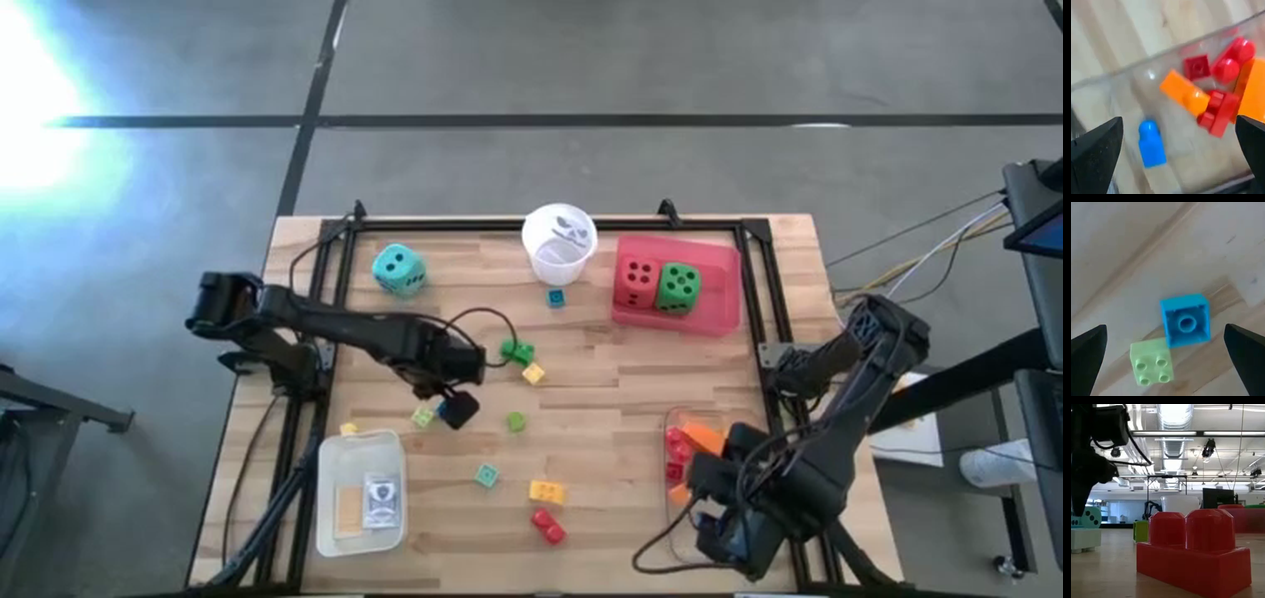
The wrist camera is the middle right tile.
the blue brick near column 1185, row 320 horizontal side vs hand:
Right
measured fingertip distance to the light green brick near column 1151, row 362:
4 cm
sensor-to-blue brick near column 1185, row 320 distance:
13 cm
